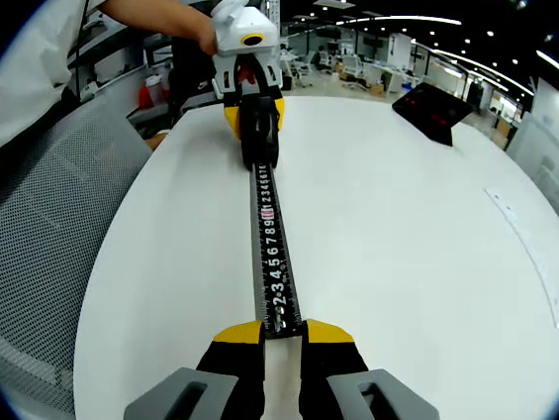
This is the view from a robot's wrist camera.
Which has the larger depth value, point (270, 92) or point (356, 284)?
point (270, 92)
Quick one: depth of point (337, 91)?
315.5 cm
Depth to point (309, 301), please.
13.9 cm
Can you tell how far point (184, 303) is from the camera?
13.7 cm
From where this photo was taken, how far away is point (451, 213)?
19.6 cm
Check: point (326, 73) nearer than 900 cm to camera? Yes or no?
yes
What is the distance between point (309, 301) and point (337, 91), measured point to point?
383.1 cm
